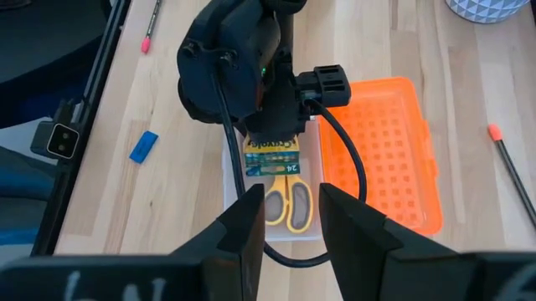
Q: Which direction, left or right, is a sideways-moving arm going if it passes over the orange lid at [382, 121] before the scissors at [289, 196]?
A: left
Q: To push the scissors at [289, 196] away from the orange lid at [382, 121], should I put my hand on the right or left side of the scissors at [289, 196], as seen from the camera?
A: right
